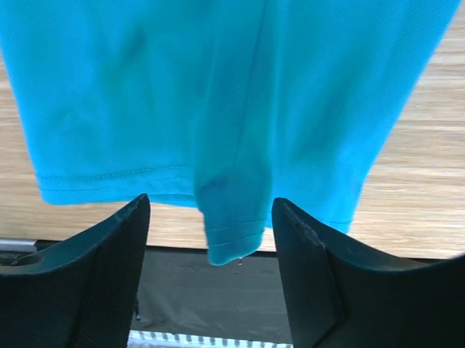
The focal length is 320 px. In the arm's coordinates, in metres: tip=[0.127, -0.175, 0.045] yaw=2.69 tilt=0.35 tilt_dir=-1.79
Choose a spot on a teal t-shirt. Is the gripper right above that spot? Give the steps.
Teal t-shirt: at (222, 93)
Where the gripper would land: (214, 198)
Offset right in the image: about 0.001 m
Offset up in the image: about 0.047 m
Image right, in the arm's axes = (cos(yaw), sin(yaw)) = (cos(2.69), sin(2.69)) = (-0.900, 0.436)
Image up, in the arm's axes = (-sin(yaw), cos(yaw)) = (-0.436, -0.900)
Move = offset right * image right + offset up * image up = 0.001 * (-0.900, 0.436) + 0.047 * (-0.436, -0.900) = (-0.021, -0.042) m
Goal = tip + move = (0.127, -0.175) + (-0.021, -0.042) = (0.106, -0.217) m
Distance to move = sqrt((-0.021)^2 + (-0.042)^2) = 0.047 m
Lined up (within 0.02 m)? 0.047 >= 0.02, so no
